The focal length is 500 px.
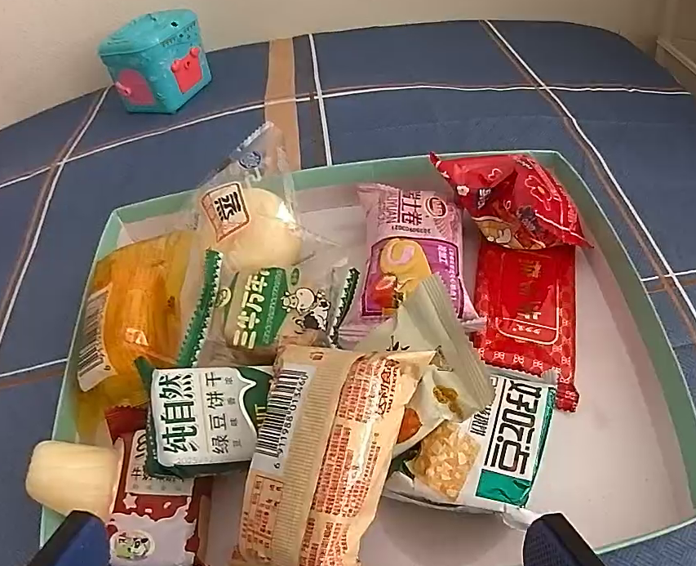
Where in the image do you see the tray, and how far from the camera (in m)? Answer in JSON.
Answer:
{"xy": [622, 391], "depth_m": 0.220}

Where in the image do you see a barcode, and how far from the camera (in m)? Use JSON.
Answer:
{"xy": [284, 416], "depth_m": 0.164}

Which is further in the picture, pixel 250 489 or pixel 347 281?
pixel 347 281

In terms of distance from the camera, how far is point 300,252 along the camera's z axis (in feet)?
0.841

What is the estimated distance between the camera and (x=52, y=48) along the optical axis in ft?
1.529

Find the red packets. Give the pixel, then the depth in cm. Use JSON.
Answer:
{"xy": [524, 274], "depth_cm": 25.8}

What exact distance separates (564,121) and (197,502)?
14.87 inches

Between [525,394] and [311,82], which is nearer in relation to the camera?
[525,394]

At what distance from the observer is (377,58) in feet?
1.506

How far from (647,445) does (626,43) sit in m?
0.518

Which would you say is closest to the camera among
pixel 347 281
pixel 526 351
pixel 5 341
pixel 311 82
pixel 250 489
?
pixel 250 489

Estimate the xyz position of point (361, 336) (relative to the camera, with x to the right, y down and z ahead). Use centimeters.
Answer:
(0.6, 2.4, 23.1)

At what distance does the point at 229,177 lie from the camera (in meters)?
0.264

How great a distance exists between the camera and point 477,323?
0.734 ft

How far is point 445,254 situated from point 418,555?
0.449 ft

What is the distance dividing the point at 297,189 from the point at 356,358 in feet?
0.536

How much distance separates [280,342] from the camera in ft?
0.687

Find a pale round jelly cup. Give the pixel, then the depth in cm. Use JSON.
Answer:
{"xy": [69, 474], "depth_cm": 17.1}

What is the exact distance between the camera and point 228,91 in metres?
0.448

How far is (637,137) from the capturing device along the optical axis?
36.1cm

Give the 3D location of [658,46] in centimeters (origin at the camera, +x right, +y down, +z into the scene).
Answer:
(40.1, -32.4, 51.2)
